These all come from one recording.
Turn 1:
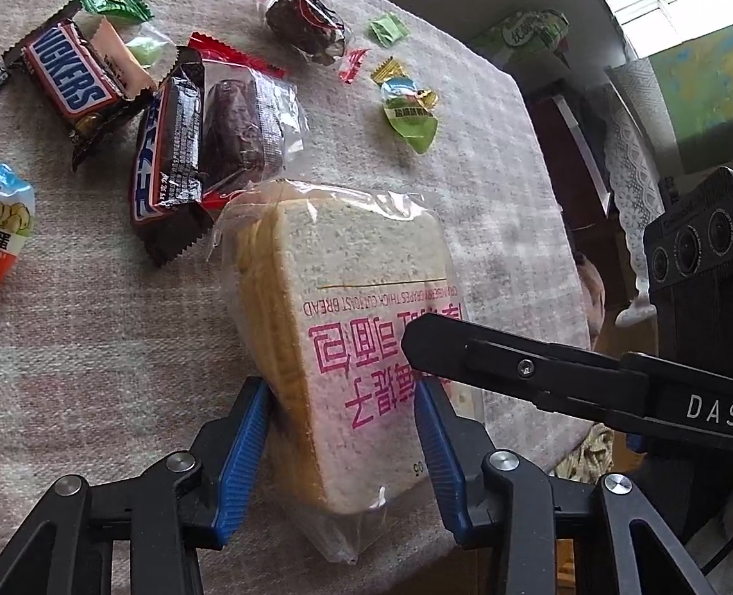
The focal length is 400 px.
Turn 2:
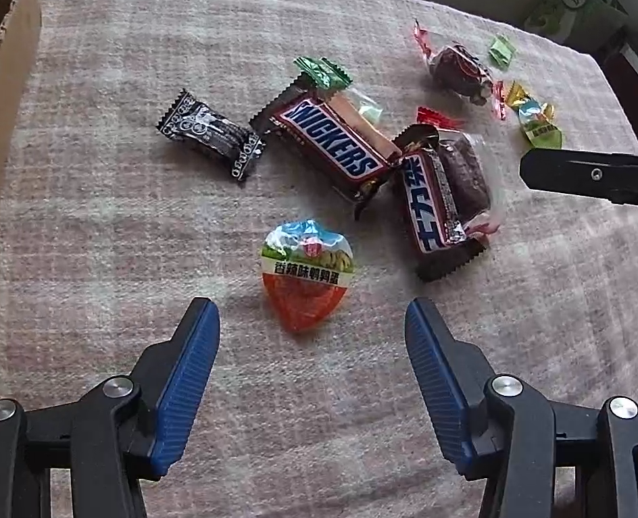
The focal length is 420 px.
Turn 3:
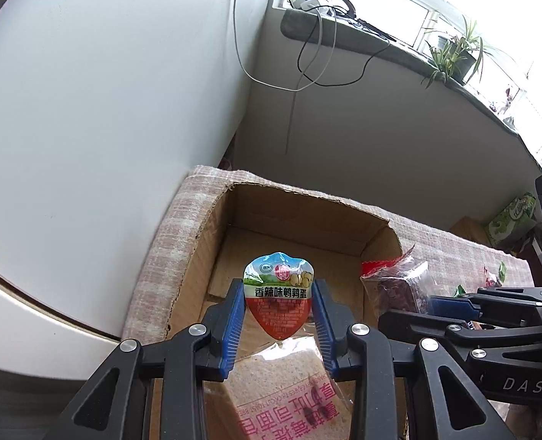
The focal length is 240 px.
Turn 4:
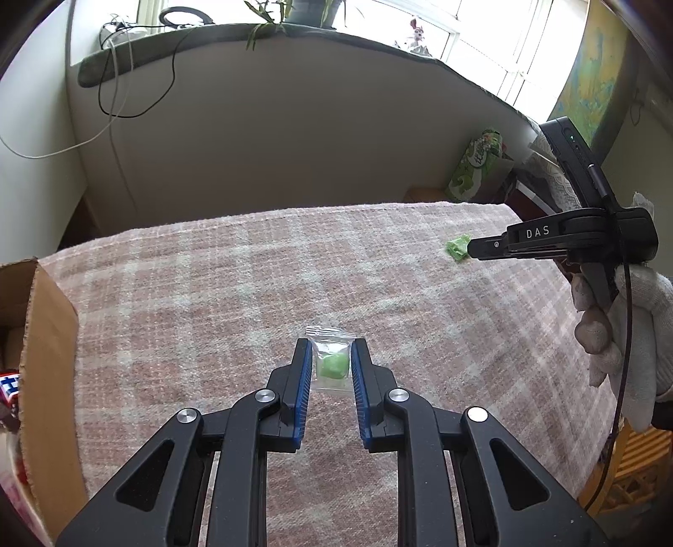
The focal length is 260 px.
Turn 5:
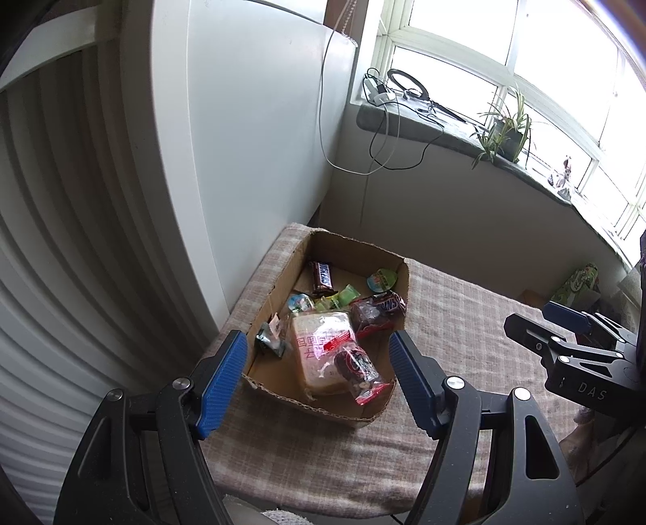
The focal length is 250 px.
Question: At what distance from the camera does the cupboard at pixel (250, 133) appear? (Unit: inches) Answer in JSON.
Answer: {"value_in": 10.0}

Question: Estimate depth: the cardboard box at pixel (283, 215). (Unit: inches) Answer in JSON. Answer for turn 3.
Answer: {"value_in": 8.9}

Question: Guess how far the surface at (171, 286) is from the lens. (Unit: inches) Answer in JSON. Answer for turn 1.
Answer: {"value_in": 5.2}

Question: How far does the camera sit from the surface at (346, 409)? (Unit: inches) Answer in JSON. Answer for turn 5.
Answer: {"value_in": 10.7}

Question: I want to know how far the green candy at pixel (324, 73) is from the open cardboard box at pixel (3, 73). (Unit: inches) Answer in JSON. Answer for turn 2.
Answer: {"value_in": 6.6}

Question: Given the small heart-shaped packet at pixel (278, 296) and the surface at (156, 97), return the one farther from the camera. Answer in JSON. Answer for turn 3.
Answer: {"value": "surface at (156, 97)"}

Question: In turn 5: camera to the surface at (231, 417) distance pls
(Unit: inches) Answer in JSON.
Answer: {"value_in": 9.7}

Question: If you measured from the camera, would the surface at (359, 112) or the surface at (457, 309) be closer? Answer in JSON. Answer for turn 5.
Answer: {"value": "surface at (457, 309)"}

